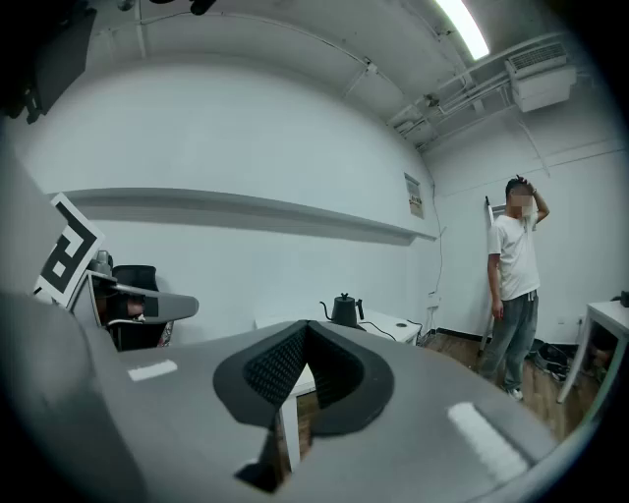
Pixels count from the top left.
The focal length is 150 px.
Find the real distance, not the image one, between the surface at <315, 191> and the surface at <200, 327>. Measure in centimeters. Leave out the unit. 113.1
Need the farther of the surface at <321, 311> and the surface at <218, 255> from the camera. surface at <321, 311>
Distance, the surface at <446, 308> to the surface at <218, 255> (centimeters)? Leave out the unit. 278.8
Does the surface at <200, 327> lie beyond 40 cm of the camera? Yes
